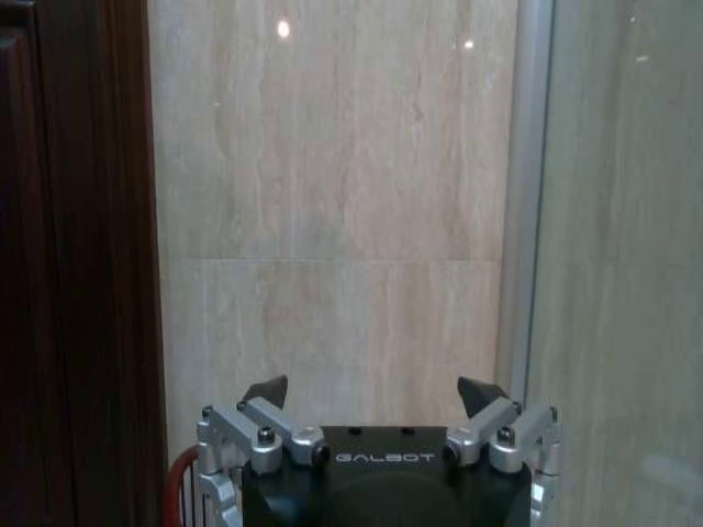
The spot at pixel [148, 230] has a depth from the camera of 45 cm.
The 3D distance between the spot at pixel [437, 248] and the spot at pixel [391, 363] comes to 15 cm.
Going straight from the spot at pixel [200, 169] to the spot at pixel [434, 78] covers 33 cm.
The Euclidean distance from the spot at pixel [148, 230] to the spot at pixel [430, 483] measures 45 cm.
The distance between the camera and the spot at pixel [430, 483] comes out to 12 cm.
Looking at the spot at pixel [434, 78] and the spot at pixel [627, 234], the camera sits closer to the spot at pixel [627, 234].
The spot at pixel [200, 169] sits 47 cm from the camera.
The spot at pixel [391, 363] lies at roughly 54 cm from the camera.
